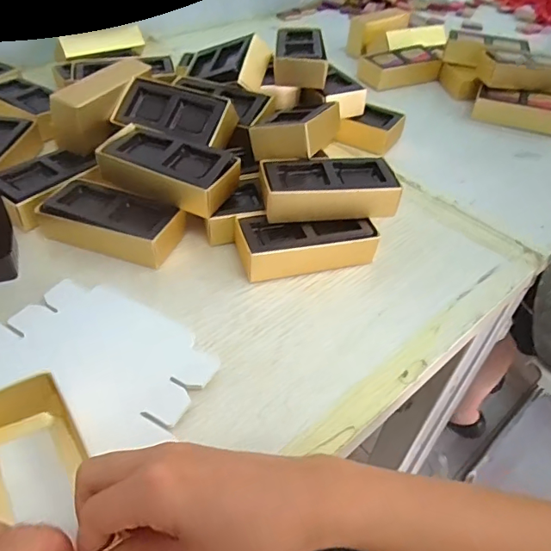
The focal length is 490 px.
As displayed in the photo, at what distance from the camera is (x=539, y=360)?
725 mm

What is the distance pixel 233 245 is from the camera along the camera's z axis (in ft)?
1.429

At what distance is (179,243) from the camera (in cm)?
43.8

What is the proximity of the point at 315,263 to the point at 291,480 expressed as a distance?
0.222 m

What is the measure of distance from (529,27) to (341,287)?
0.828 meters

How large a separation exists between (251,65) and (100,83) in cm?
15.4

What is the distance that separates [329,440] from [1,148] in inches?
16.44

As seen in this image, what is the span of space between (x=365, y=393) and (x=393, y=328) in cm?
6.7

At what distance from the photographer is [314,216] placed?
414 mm

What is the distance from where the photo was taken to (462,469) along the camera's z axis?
40.73 inches

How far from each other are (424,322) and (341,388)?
0.095 m

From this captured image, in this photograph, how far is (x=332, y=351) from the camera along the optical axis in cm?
36.4

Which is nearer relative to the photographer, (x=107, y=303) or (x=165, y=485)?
(x=165, y=485)

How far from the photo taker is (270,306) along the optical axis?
0.391m

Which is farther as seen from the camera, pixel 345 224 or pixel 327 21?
pixel 327 21

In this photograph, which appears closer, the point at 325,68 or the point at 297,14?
the point at 325,68

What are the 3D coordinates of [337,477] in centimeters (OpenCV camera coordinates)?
(3.0, 9.7, 23.4)

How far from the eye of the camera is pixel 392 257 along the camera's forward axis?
0.437m

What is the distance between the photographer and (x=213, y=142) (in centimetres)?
44.8

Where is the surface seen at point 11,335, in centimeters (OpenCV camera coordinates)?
(-19.2, 4.4, 35.4)

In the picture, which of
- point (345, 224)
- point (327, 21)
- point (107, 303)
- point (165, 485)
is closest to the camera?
point (165, 485)

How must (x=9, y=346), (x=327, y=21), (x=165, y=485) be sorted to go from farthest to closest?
(x=327, y=21), (x=9, y=346), (x=165, y=485)

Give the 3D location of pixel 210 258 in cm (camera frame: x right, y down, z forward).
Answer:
(-5.7, -1.5, 42.5)
